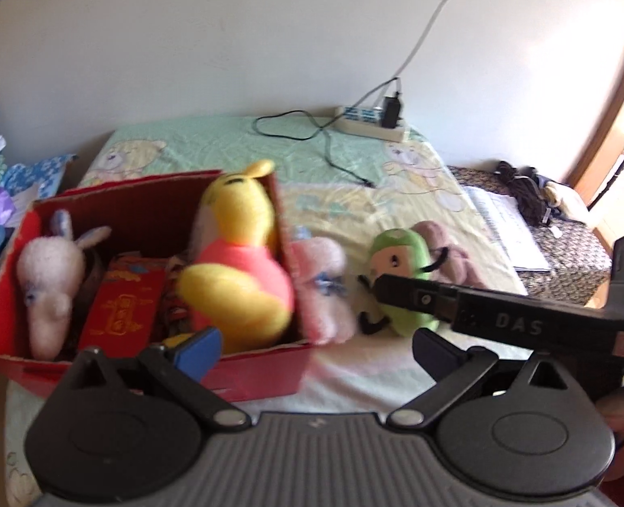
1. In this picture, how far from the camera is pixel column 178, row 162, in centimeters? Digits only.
50.2
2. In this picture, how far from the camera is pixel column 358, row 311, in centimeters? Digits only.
35.1
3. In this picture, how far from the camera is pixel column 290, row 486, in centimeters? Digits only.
4.0
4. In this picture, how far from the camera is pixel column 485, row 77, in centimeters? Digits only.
63.4
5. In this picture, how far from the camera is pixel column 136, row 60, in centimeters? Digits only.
47.5
